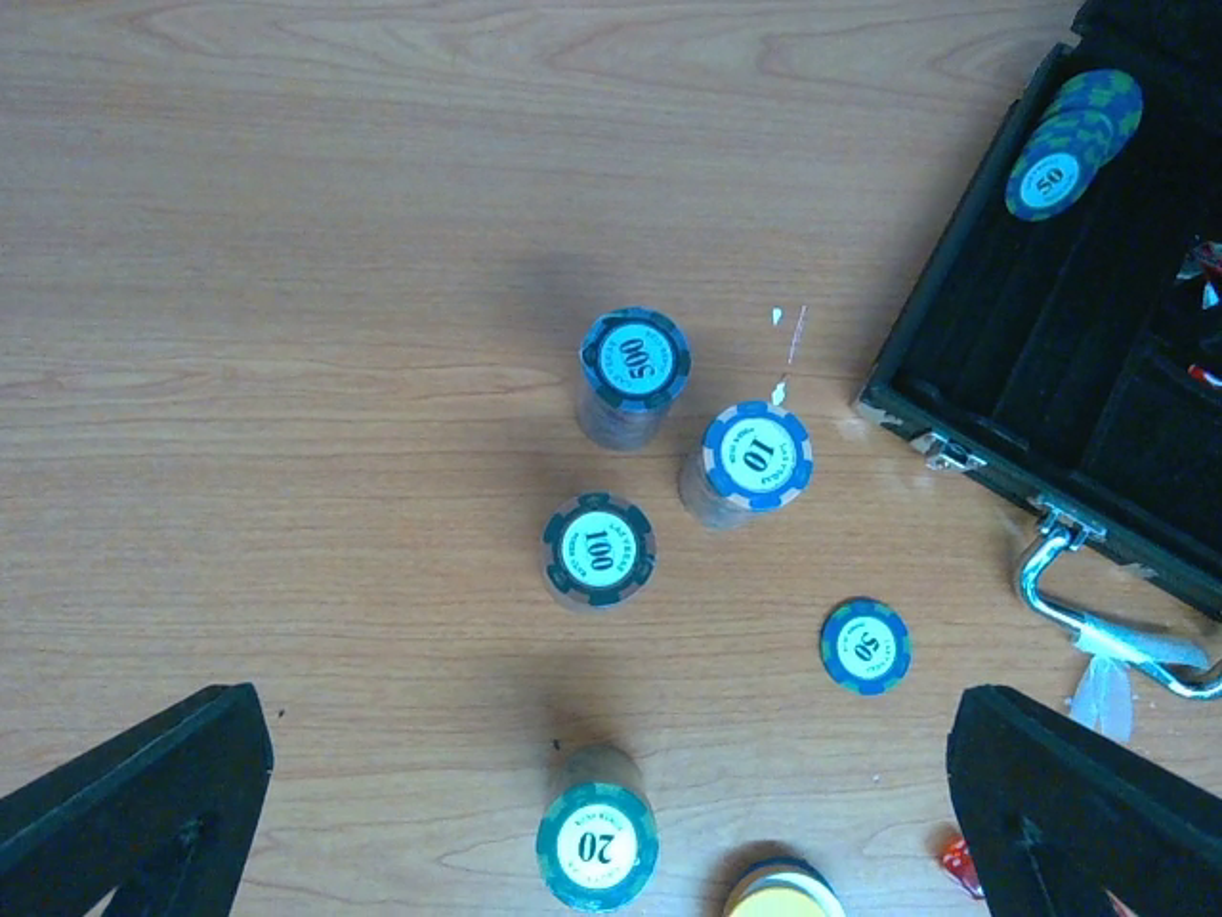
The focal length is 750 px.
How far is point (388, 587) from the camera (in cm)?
31.9
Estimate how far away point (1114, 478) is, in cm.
33.1
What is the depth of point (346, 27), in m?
0.368
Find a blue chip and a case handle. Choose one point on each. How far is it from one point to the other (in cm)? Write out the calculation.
Blue chip: pixel (863, 644), depth ≈ 32.2 cm
Case handle: pixel (1152, 654), depth ≈ 32.0 cm
Gap in the image plane ≈ 12.5 cm
Depth gap = 32.2 - 32.0 = 0.2 cm
Total distance = √(gap in the image plane² + depth gap²) = √(12.5² + 0.2²) = 12.5 cm
